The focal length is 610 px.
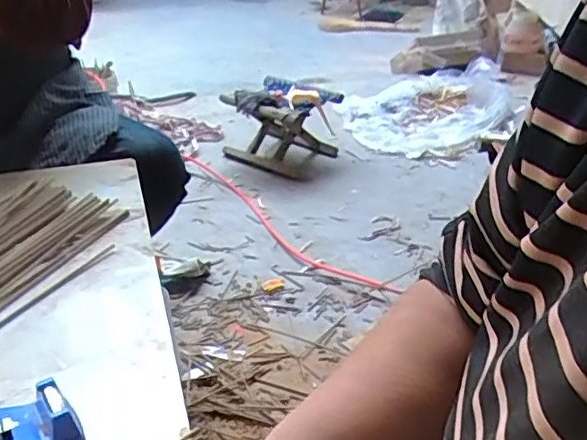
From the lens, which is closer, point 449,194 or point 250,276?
point 250,276

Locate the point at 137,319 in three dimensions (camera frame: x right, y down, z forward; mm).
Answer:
(-134, 86, 528)

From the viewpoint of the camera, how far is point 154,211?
0.863 metres

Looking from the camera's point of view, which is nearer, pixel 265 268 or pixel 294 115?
pixel 265 268

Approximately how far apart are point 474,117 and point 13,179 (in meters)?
1.548

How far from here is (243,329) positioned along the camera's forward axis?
1.143 metres

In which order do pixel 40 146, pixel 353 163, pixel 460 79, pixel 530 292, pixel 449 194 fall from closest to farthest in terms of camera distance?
pixel 530 292 → pixel 40 146 → pixel 449 194 → pixel 353 163 → pixel 460 79

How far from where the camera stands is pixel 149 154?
2.749ft

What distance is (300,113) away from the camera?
163.6cm

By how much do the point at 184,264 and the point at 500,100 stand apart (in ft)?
4.262

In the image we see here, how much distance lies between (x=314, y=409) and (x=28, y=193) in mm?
493

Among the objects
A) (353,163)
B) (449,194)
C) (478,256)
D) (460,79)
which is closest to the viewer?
(478,256)

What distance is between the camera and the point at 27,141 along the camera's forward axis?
0.961 m

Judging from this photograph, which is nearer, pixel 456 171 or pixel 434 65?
pixel 456 171

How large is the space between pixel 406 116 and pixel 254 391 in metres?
1.255

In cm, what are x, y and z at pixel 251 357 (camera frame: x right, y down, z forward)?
(-7.4, 24.3, 108.3)

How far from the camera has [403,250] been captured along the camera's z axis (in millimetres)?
1384

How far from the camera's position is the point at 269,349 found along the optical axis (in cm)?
109.9

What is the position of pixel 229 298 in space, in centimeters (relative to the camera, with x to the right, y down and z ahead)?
(-12.7, 15.6, 121.8)

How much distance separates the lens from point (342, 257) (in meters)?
1.367

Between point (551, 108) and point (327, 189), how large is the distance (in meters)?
1.382

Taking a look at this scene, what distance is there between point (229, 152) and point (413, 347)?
58.36 inches

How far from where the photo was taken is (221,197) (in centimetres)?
158.0
